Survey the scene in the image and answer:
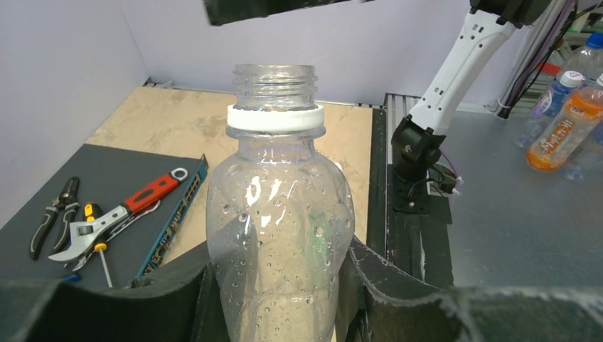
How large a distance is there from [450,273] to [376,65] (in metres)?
0.541

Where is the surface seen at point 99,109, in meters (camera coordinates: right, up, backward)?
(-0.533, 0.162, -0.785)

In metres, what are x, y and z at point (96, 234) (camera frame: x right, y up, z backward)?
(-0.345, -0.103, -0.502)

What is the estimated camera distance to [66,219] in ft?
1.777

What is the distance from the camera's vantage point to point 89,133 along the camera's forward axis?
0.767 metres

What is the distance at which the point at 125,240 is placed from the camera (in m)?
0.527

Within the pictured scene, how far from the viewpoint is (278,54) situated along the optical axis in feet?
2.718

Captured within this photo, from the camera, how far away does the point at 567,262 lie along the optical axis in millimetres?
538

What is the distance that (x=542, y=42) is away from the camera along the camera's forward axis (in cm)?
67.0

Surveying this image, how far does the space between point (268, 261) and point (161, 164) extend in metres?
0.631

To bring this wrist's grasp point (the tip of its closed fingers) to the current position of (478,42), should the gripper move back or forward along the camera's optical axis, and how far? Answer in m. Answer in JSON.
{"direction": "forward", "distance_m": 0.310}

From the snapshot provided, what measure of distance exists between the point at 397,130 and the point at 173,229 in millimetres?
460

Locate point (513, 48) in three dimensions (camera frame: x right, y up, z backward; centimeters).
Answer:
(49.1, 29.0, -71.5)

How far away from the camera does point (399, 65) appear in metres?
0.801

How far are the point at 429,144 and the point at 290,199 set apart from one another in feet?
1.690

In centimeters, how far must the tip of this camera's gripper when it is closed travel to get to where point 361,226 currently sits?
47.0

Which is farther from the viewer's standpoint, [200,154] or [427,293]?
[200,154]

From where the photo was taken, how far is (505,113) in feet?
2.615

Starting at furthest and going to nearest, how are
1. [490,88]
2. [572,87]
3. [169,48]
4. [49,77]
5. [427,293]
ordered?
[169,48], [490,88], [49,77], [572,87], [427,293]

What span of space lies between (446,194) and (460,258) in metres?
0.143

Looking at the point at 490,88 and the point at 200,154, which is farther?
the point at 490,88

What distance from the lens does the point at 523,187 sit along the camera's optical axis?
2.131 feet

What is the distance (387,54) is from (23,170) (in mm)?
857

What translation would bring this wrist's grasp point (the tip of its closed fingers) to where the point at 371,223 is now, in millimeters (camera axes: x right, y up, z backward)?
(136, -75, -452)

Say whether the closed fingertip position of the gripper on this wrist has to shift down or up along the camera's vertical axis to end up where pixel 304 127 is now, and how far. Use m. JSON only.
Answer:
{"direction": "up", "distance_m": 0.038}

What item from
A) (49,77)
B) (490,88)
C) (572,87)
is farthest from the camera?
(490,88)
